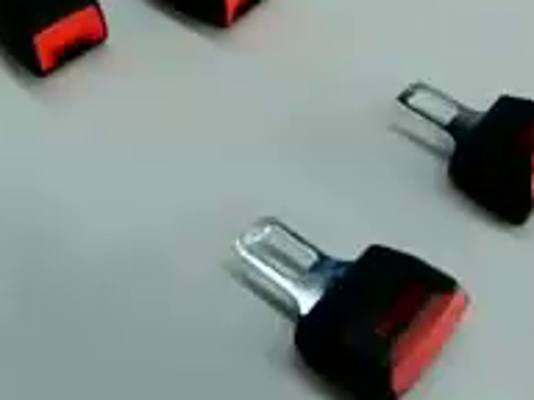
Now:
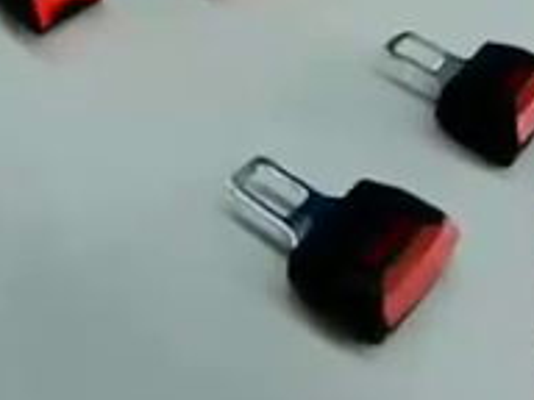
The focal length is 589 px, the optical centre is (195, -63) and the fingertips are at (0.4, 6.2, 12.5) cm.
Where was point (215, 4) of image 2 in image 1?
[222, 47]
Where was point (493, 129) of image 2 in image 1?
[508, 188]
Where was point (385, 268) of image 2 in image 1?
[395, 336]
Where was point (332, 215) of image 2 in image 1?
[342, 280]
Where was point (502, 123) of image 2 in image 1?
[516, 183]
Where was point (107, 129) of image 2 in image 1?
[111, 179]
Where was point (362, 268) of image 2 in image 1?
[372, 336]
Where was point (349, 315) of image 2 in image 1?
[356, 382]
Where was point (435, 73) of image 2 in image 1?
[448, 127]
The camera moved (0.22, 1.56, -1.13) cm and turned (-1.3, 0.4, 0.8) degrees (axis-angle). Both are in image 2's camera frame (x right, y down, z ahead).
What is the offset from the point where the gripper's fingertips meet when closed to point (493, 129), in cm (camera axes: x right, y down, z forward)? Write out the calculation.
Same point in image 1: (508, 188)
Lens distortion: too large to triangulate
Depth ≈ 21.9 cm
Right of the camera ≈ 12.7 cm
Down from the camera ≈ 8.2 cm
From the fingertips = (right, down, depth) - fingertips = (12.7, 8.2, 21.9) - (0.4, 6.2, 12.5) = (12.3, 2.0, 9.4) cm
Between the fingers? no
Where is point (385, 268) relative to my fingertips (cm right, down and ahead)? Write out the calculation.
Same point in image 1: (395, 336)
Lens distortion: too large to triangulate
Depth ≈ 16.3 cm
Right of the camera ≈ 6.2 cm
Down from the camera ≈ 10.8 cm
From the fingertips = (right, down, depth) - fingertips = (6.2, 10.8, 16.3) - (0.4, 6.2, 12.5) = (5.8, 4.6, 3.8) cm
Between the fingers? no
